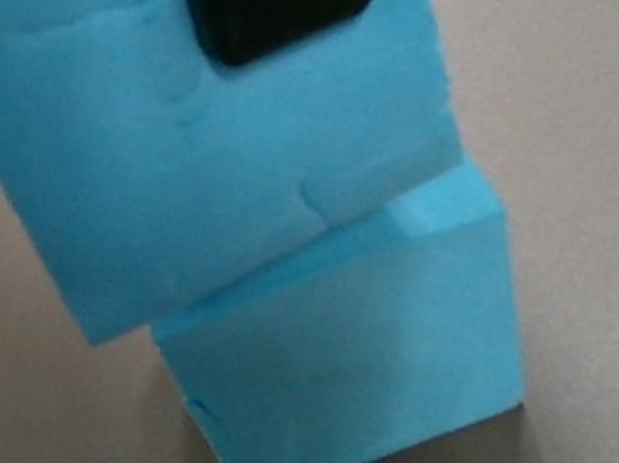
Prompt: Find the distance between the spot at pixel <441, 237> and the camera.
Response: 15.7 centimetres

Prompt: Depth comparison between the spot at pixel <467, 276> and the spot at pixel <100, 276>: which is farther?
Response: the spot at pixel <467, 276>

Prompt: If I'm looking through this camera, how far away is the spot at pixel <432, 103>?
Response: 12.9 centimetres

Prompt: From the sky-blue foam cube at <156, 35>, how far is the spot at pixel <543, 79>?
Response: 17.8 centimetres

